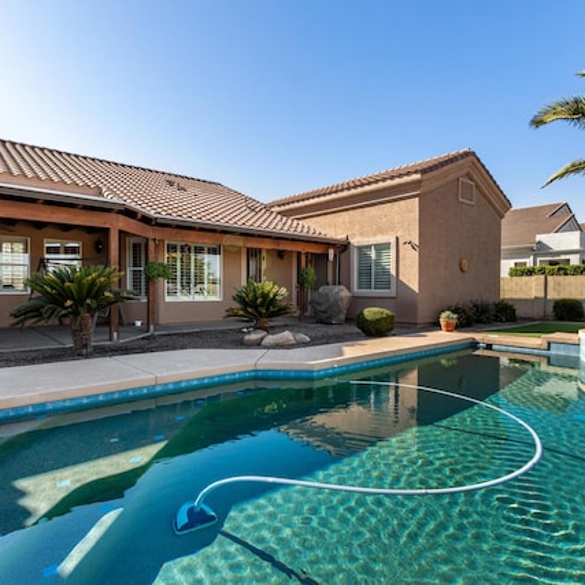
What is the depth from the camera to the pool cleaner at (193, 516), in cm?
351.6
